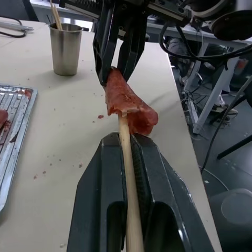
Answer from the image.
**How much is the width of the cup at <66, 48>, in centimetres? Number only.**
5.3

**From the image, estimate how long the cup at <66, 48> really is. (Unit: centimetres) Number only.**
10.1

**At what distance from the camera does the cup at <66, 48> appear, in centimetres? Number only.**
38.1

